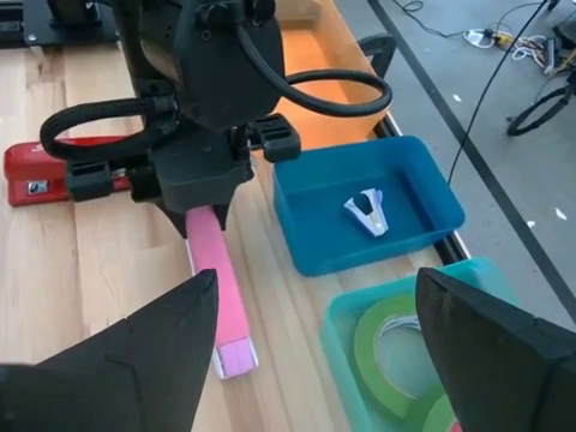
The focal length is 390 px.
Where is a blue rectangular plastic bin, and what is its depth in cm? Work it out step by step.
Location: (388, 163)
Edge pixels: (352, 144), (381, 258)
Size in the image = √((381 − 352)² + (258 − 144)²) = 118 px
Physical size ≈ 13.2 cm
Distance = focal length × physical size / size in the image = 390 × 13.2 / 118 = 43.6 cm
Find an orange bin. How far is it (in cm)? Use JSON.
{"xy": [321, 47], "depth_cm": 61.3}
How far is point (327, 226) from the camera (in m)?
0.456
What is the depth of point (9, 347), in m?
0.343
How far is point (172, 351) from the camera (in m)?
0.071
